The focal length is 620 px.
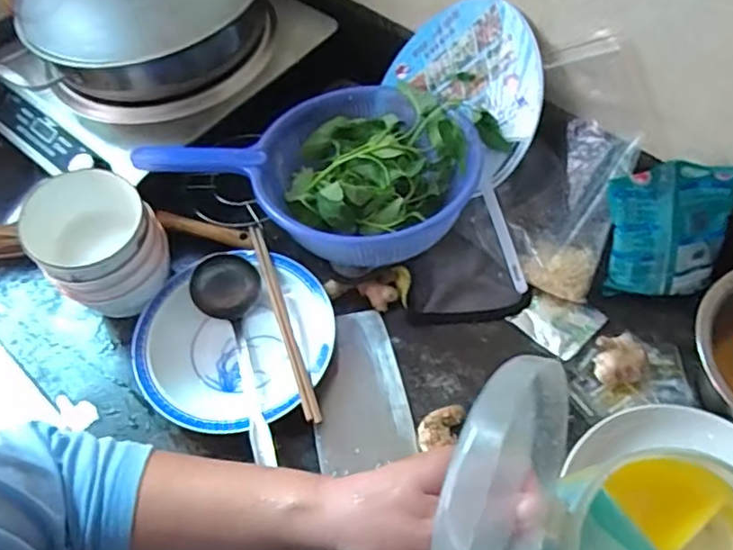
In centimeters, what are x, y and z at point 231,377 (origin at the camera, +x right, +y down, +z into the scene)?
(-13.8, 10.5, 63.1)

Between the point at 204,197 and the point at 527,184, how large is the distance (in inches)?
15.19

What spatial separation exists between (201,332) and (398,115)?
0.339 m

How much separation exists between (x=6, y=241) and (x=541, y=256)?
1.990 feet

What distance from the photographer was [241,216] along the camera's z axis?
0.722 m

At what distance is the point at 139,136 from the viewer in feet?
2.435

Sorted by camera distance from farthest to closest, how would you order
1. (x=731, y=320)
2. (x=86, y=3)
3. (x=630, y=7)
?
(x=86, y=3) → (x=731, y=320) → (x=630, y=7)

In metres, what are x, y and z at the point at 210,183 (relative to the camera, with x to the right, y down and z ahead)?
(-0.187, -0.110, 0.748)

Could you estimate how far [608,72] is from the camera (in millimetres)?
600

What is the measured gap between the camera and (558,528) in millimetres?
301

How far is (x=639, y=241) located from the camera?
24.28 inches

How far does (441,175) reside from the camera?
71.1 cm

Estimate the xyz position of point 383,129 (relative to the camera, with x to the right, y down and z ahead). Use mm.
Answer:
(19, -163, 697)

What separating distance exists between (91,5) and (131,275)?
33.5cm

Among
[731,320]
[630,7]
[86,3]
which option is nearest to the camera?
[630,7]

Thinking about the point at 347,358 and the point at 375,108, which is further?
the point at 375,108

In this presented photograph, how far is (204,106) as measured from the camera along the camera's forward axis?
74.1 cm

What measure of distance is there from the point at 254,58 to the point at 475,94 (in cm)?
27.9

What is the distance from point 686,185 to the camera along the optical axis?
581mm

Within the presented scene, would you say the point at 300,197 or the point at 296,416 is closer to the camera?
the point at 296,416

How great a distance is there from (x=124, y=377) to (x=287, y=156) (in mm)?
310

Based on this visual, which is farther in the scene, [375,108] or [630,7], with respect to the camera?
[375,108]

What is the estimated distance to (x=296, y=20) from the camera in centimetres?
82.1
